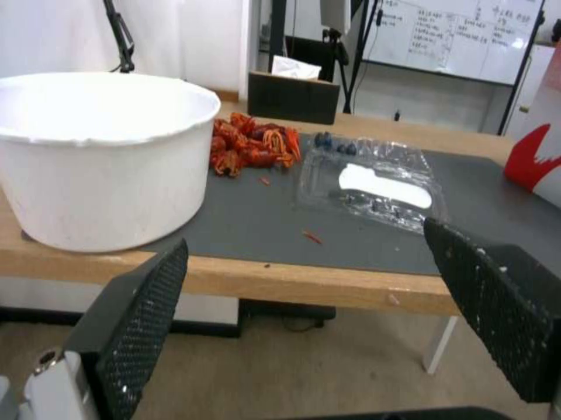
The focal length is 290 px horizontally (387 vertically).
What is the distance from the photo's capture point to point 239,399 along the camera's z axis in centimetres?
101.3

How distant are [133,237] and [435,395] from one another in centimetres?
125.6

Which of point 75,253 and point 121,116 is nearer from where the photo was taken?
point 75,253

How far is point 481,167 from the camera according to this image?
619 mm

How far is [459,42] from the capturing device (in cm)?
256.9

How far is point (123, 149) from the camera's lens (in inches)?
8.57

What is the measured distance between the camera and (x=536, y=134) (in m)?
0.52

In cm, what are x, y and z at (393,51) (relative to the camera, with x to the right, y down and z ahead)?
(104.3, -112.4, 256.5)

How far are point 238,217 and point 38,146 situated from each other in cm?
19.0

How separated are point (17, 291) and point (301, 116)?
49.59 inches

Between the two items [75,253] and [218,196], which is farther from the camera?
[218,196]

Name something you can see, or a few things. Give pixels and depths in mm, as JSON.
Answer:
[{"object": "big white round bowl", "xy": [99, 152], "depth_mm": 211}, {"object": "takeout container", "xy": [371, 182], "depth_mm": 390}]

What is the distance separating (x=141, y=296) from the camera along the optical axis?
0.09 meters

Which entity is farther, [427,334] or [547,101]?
[427,334]

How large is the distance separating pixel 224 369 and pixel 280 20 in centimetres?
116.8

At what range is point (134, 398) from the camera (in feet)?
0.27

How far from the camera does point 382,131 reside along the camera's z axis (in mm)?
773

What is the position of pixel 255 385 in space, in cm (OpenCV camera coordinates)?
(-8.7, 47.6, 105.7)
